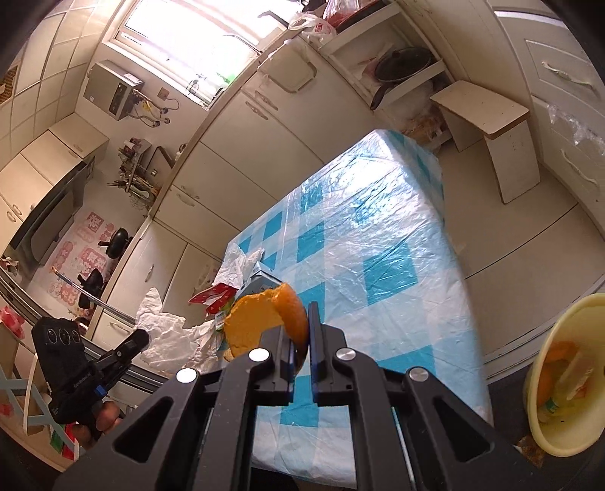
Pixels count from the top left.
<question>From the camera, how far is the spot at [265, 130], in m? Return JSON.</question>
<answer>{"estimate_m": 1.020}</answer>
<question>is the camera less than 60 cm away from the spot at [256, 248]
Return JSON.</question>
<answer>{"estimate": true}</answer>
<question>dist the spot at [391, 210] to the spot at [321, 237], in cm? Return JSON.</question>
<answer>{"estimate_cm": 11.5}</answer>
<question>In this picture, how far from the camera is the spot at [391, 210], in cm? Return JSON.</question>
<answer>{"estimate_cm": 25.7}</answer>
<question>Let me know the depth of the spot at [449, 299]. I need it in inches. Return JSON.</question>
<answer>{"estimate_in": 6.0}</answer>
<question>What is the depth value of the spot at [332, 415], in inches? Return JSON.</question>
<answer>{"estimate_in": 6.7}</answer>
